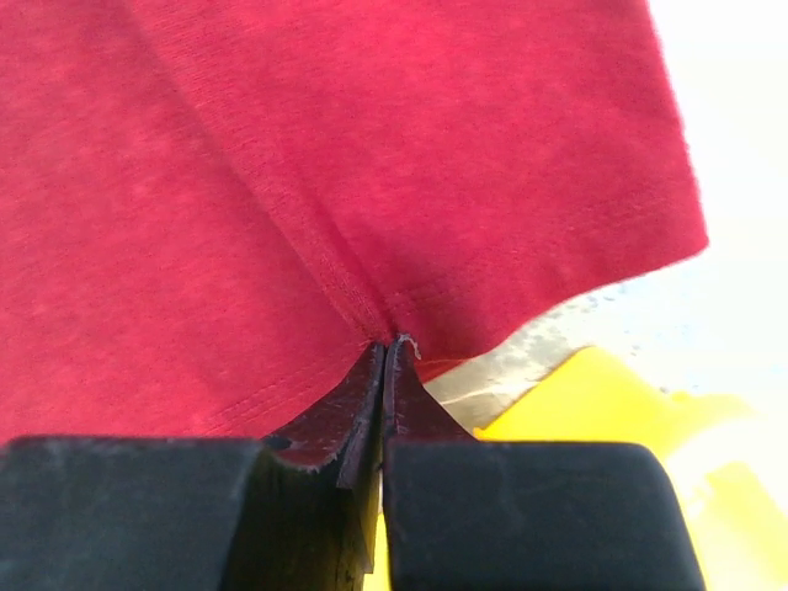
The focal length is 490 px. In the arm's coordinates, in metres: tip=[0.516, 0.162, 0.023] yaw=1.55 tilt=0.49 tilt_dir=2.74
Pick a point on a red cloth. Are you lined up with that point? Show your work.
Red cloth: pixel (250, 190)
Going straight down, the gripper lands at: (385, 350)
Offset right in the image ≈ -0.034 m
Offset up in the image ≈ 0.051 m
Image right, in the arm's axes = (cos(yaw), sin(yaw)) = (cos(1.55), sin(1.55)) = (0.021, 1.000)
Image up, in the arm's axes = (-sin(yaw), cos(yaw)) = (-1.000, 0.021)
Move = offset right * image right + offset up * image up = -0.034 * (0.021, 1.000) + 0.051 * (-1.000, 0.021) = (-0.052, -0.033) m
Goal = tip + move = (0.516, 0.162) + (-0.052, -0.033) = (0.464, 0.129) m
Length of the move = sqrt((-0.052)^2 + (-0.033)^2) = 0.062 m
Lined up (within 0.02 m)? 0.062 >= 0.02, so no
